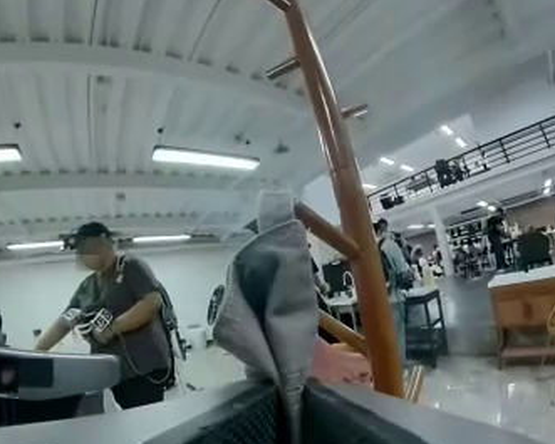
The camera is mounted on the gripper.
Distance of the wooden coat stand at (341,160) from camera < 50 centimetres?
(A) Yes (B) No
A
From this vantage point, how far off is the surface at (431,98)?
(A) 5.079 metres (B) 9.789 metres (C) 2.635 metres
C
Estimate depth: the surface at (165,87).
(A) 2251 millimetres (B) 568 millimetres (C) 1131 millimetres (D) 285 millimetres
A
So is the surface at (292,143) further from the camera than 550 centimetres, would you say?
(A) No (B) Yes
A
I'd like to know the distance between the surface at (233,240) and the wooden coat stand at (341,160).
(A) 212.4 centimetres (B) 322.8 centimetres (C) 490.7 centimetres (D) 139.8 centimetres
C
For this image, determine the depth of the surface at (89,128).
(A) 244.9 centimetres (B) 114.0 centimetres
A
